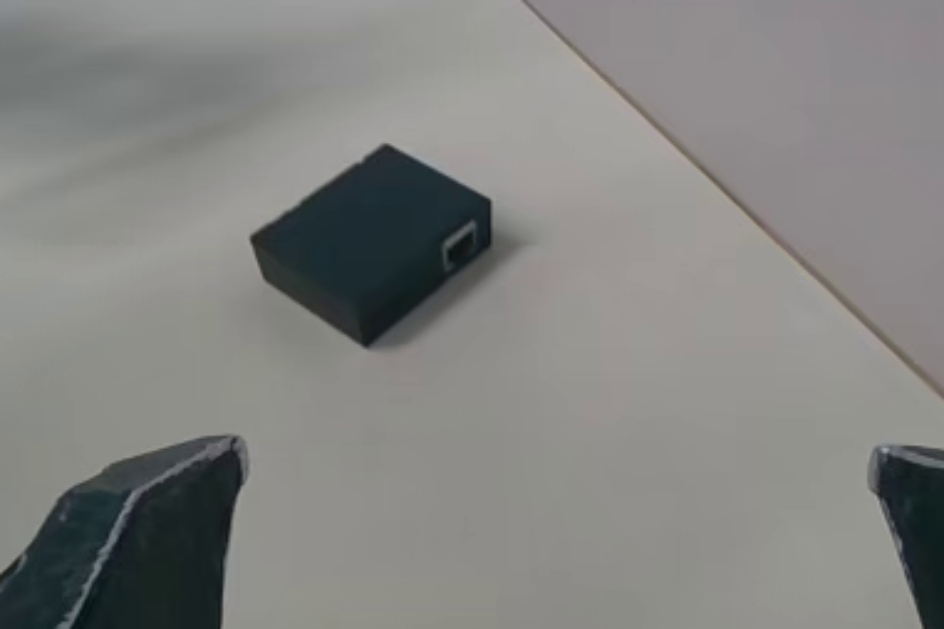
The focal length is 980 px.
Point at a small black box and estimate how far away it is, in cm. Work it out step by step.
Position in the image: (390, 229)
Opposite edges: (296, 301), (449, 179)
Size in the image = √((449 - 296)² + (301 - 179)²) = 196 px
Real size ≈ 5.7 cm
Depth = focal length · real size / size in the image = 980 · 5.7 / 196 = 28.5 cm
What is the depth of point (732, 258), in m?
0.28
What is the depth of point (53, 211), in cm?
29.8
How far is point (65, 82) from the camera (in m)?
0.34
